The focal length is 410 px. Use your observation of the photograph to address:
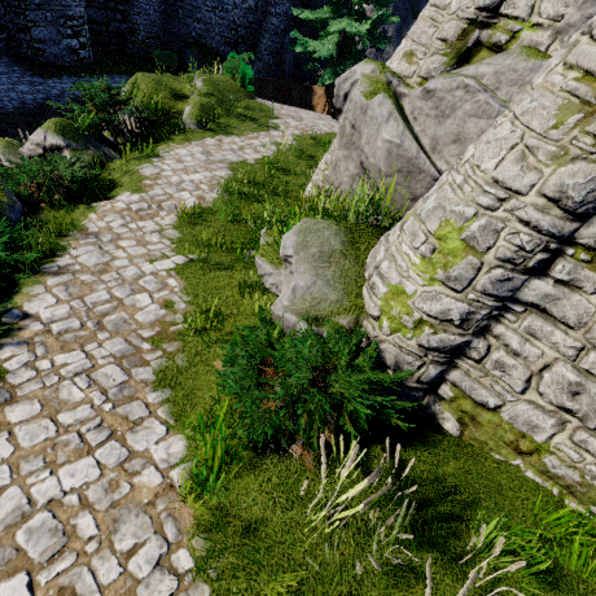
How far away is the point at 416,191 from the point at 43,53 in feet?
76.9

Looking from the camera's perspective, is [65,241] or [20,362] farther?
[65,241]

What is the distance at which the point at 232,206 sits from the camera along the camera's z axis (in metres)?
9.41

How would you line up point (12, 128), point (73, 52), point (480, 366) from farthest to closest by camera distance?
point (73, 52), point (12, 128), point (480, 366)

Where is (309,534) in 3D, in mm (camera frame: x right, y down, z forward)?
(86, 2152, 3789)

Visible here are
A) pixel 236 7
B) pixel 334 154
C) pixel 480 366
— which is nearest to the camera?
pixel 480 366

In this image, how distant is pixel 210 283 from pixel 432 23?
5674 millimetres

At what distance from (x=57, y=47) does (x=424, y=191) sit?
23602 millimetres

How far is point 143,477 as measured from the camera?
3857mm

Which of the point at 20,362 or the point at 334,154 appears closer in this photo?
the point at 20,362

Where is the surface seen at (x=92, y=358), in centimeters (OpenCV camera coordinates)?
(-257, 75, 496)

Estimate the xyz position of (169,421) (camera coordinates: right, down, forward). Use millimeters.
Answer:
(-1439, 1370, 4476)

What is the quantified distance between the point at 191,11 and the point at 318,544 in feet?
98.5

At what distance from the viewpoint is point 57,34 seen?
2076 cm

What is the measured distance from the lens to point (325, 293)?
5.41m

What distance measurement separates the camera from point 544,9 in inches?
255

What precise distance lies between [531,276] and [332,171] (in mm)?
4630

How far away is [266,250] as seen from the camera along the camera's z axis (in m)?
6.62

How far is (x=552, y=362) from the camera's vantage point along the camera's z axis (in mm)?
4666

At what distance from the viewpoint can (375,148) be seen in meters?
6.28

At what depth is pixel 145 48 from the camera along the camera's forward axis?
25.4 metres

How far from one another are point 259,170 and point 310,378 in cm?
844
